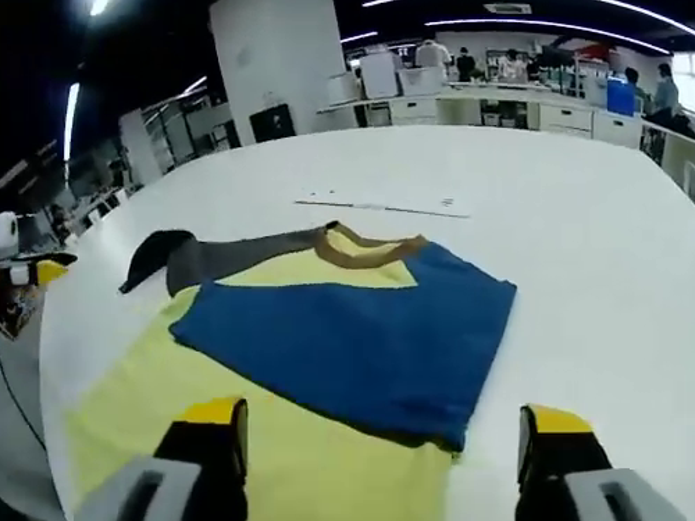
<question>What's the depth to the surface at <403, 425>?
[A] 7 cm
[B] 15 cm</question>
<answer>B</answer>
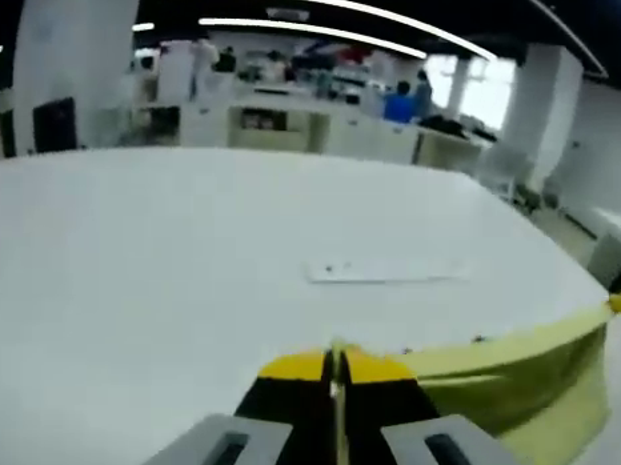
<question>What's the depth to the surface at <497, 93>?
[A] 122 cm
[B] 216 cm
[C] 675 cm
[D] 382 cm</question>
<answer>D</answer>
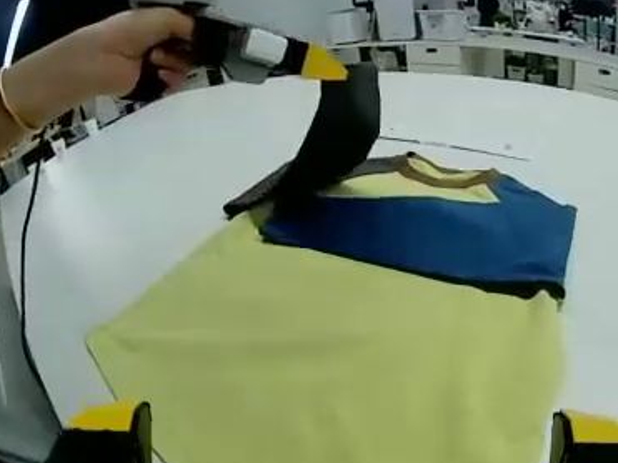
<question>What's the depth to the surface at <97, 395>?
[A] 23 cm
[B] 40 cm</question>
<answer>A</answer>
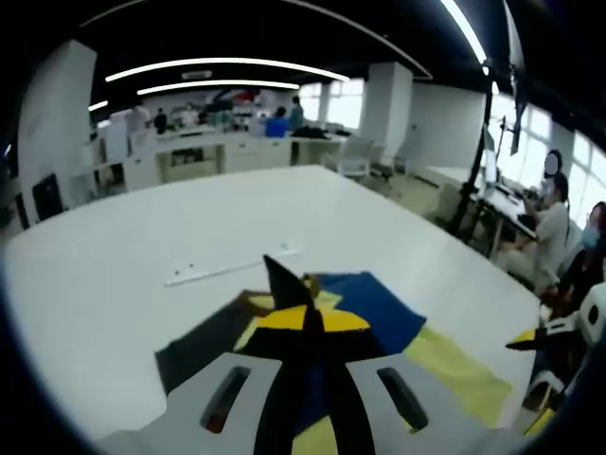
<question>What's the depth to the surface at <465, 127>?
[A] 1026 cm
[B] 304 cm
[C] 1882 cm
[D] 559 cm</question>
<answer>B</answer>
